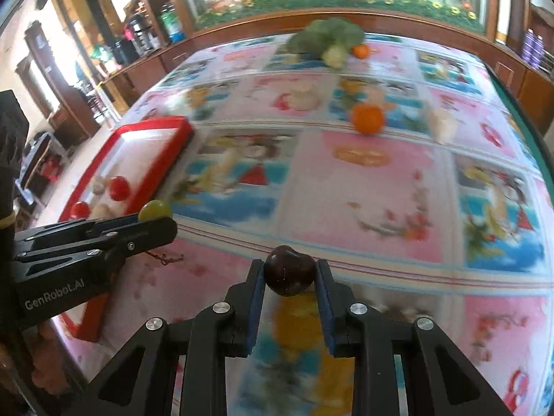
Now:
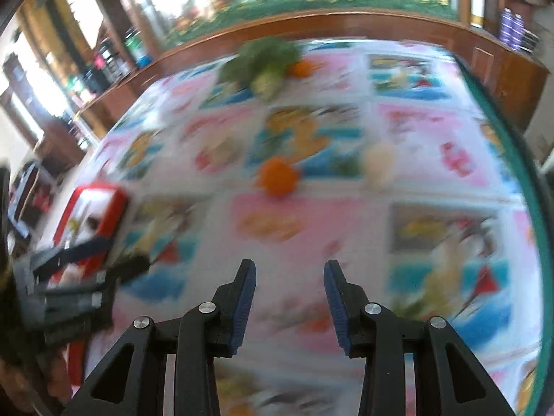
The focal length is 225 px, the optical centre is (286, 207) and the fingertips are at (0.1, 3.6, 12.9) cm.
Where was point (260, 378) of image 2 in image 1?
[367, 287]
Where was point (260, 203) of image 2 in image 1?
[351, 138]
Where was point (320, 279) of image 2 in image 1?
[411, 197]
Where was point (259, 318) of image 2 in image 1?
[363, 227]
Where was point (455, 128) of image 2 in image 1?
[488, 115]
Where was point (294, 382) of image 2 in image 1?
[399, 289]
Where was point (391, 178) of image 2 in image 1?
[449, 137]
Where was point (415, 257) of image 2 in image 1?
[476, 190]
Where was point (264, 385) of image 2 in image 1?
[372, 294]
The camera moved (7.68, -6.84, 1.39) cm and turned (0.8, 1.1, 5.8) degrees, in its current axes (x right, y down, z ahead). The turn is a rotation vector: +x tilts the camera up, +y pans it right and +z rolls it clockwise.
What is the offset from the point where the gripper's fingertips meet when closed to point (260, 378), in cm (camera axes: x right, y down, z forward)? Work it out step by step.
In image 1: (367, 287)
Lens distortion: too large to triangulate
Depth ~ 12.4 cm
Right of the camera ~ -1.9 cm
Down from the camera ~ 12.1 cm
From the fingertips = (right, down, depth) - fingertips = (-1.9, 12.1, 12.4) - (0.1, 3.6, 12.9) = (-2.0, 8.5, -0.5) cm
Between the fingers? no
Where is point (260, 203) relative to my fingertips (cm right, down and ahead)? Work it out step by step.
In image 1: (351, 138)
Lens distortion: small
Corrected for the turn = (351, 138) rotated by (-0.8, -1.1, -5.8) degrees = (339, 136)
Disparity in x = 339 - 260 = 79 px
Pixels from centre = 339 - 286 = 53 px
Depth = (focal length * move right - pixels from centre * move ahead) / disparity = (225 * 7.68 - 53 * 1.39) / 79 = (1728 - 73.67) / 79 = 1654.33 / 79 = 20.9 cm
Right of the camera = (x - centre x) * depth / focal length = (260 - 286) * 20.9 / 225 = -2.4 cm
Down from the camera = (y - centre y) * depth / focal length = (203 - 207) * 20.9 / 225 = -0.4 cm
From the fingertips = (right, down, depth) - fingertips = (-2.4, -0.4, 20.9) - (0.1, 3.6, 12.9) = (-2.5, -4.0, 8.0) cm
Between the fingers? no
